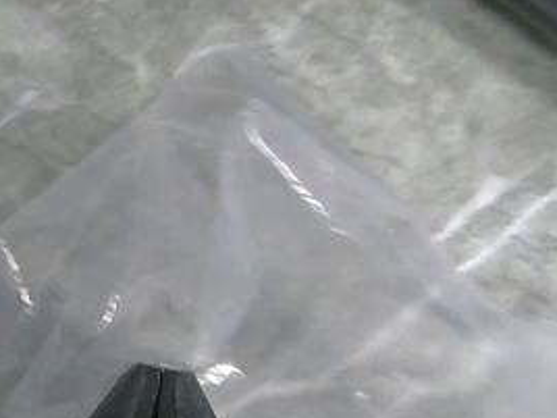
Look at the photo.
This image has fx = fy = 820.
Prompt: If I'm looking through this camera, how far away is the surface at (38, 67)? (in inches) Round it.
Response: about 6 inches

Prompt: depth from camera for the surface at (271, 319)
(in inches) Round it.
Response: about 7 inches

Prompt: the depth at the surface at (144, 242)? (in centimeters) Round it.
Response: about 16 centimeters

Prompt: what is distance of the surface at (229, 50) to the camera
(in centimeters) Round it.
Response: about 16 centimeters

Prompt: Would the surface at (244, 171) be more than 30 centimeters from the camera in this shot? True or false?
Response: false

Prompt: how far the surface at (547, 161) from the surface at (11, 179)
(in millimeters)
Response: about 132 millimeters

